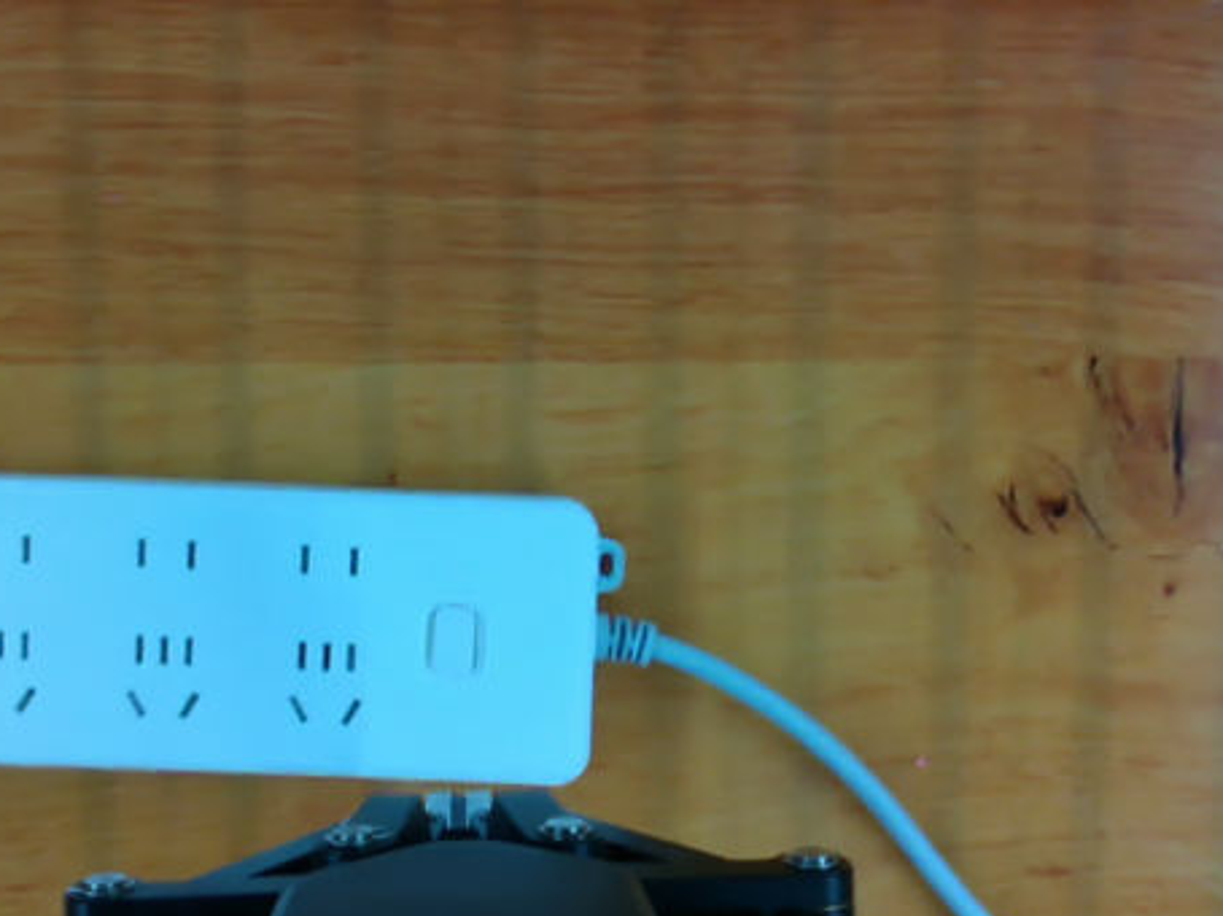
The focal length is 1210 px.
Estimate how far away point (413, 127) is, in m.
0.33
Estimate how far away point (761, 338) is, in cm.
33.3
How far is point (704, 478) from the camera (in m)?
0.34
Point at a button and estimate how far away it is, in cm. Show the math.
Position in the image: (453, 623)
Opposite edges: (455, 607), (455, 677)
Size in pixels = 677 - 607 = 70 px
Physical size ~ 1.8 cm
Distance from the camera = focal length * physical size / size in pixels = 1210 * 1.8 / 70 = 31.1 cm
